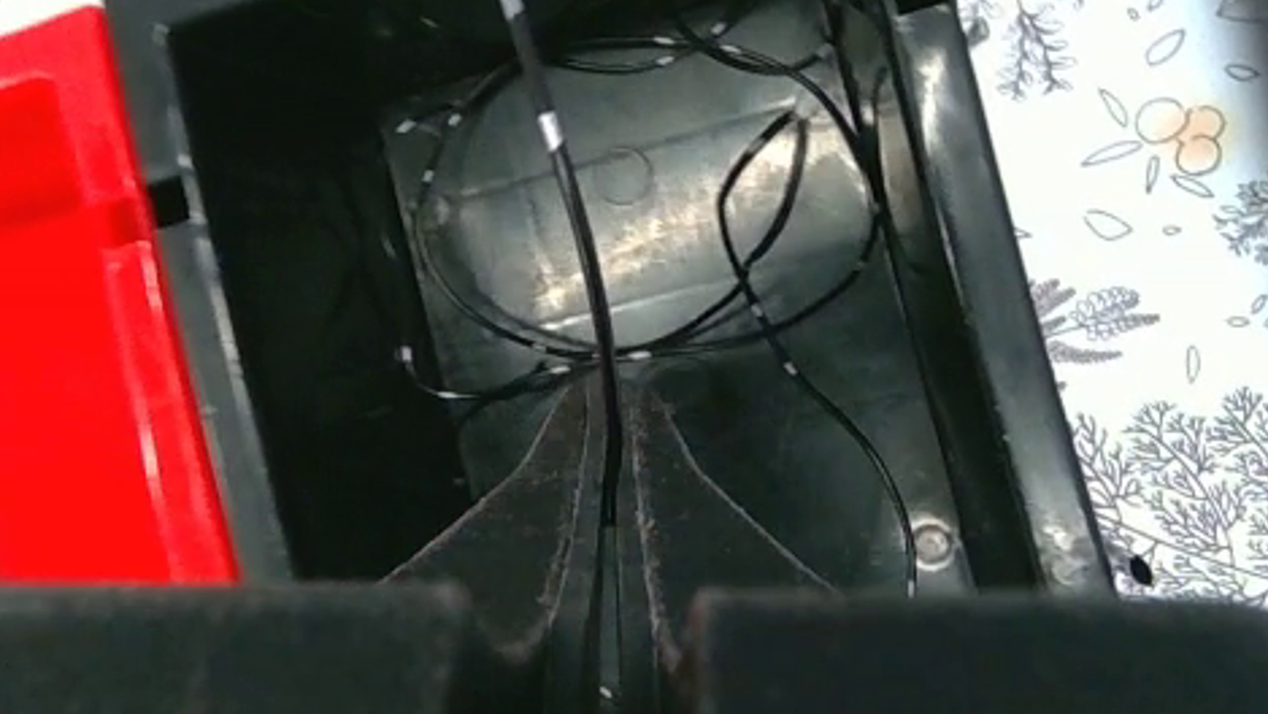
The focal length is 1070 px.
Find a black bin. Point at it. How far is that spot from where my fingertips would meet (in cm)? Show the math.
Where the fingertips would meet: at (612, 411), depth ≈ 14.9 cm
Black bin: at (366, 236), depth ≈ 21.0 cm
Forward = object depth − fingertip depth = 21.0 − 14.9 = 6.1 cm
Right of the fingertips ≈ -4.9 cm
Down from the fingertips ≈ -2.7 cm
Total distance = √(forward² + right² + down²) = √(6.1² + (-4.9)² + (-2.7)²) = 8.3 cm
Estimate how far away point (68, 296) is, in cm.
24.6
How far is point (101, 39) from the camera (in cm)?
16.1
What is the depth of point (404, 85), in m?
0.216
